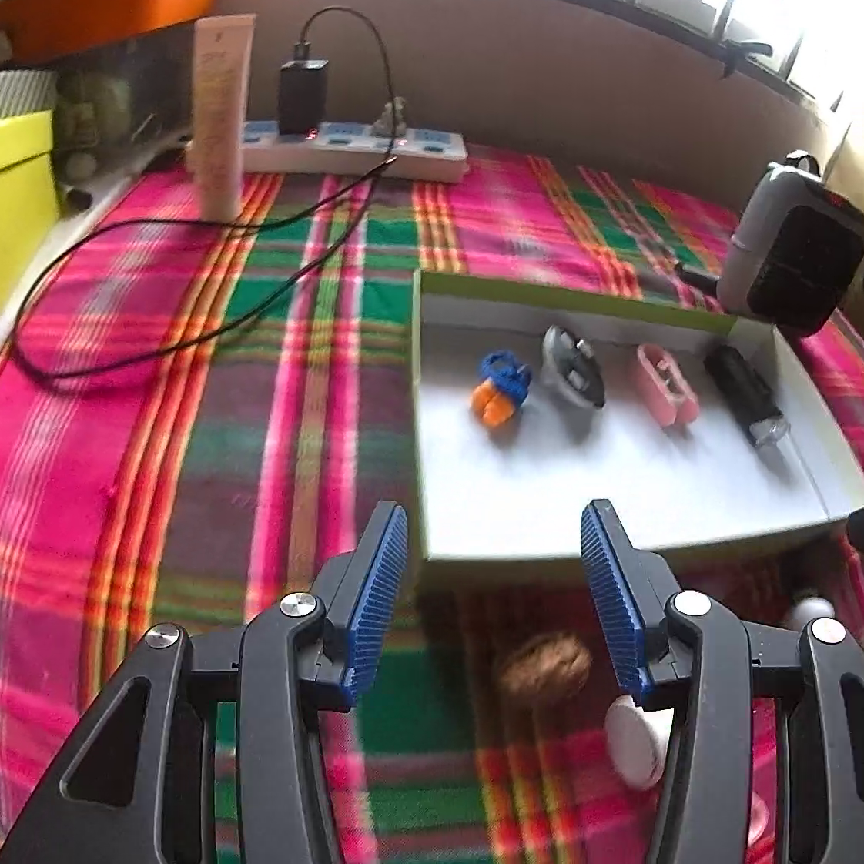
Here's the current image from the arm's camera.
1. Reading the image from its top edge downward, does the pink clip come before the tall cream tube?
no
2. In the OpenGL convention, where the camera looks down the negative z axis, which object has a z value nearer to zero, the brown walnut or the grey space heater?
the brown walnut
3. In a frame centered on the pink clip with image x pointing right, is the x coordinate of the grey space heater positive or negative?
positive
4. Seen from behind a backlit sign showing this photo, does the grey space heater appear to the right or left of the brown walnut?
left
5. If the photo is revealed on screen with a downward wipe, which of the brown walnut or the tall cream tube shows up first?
the tall cream tube
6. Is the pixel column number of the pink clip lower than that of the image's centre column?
no
